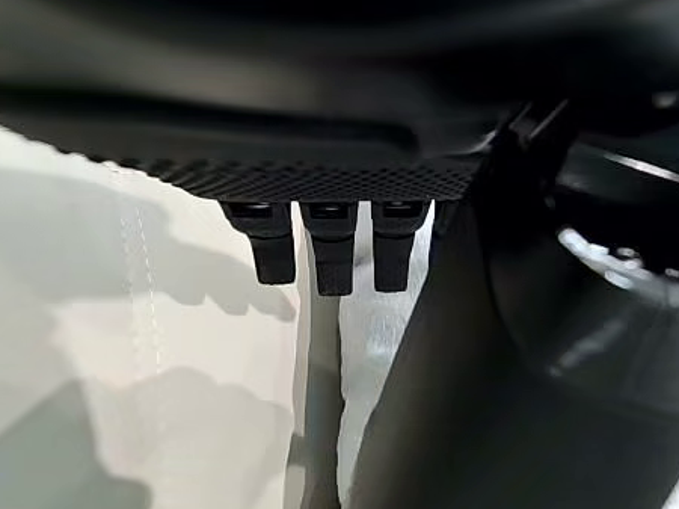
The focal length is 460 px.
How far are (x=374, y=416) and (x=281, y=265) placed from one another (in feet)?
0.201

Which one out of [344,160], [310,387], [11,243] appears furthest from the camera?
[310,387]

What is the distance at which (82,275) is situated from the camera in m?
0.163

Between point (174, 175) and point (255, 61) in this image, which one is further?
point (174, 175)

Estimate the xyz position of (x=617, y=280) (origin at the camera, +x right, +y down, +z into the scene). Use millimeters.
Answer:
(32, 3, 51)

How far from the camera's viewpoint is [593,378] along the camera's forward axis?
0.056 m

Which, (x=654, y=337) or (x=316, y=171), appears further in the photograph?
(x=316, y=171)

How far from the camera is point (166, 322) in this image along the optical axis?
0.602 feet

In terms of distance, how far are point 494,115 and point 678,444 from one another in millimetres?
52

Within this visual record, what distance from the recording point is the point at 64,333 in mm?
159

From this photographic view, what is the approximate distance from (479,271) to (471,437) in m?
0.025

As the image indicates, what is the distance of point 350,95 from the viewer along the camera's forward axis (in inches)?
2.26

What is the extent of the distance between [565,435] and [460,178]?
1.74 inches

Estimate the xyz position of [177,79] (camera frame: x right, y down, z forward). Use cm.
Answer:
(-1.9, -2.1, 5.7)

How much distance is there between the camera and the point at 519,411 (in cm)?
6.1

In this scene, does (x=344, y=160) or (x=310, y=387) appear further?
(x=310, y=387)

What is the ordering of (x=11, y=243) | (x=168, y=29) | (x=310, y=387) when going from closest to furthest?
1. (x=168, y=29)
2. (x=11, y=243)
3. (x=310, y=387)

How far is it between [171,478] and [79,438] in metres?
0.039

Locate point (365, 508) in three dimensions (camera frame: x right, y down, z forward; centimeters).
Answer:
(0.5, 5.0, 9.1)

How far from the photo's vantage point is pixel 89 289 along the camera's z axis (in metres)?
0.165

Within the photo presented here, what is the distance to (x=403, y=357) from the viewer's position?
84mm

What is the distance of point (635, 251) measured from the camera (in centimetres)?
5.8

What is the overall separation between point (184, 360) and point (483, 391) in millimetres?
151
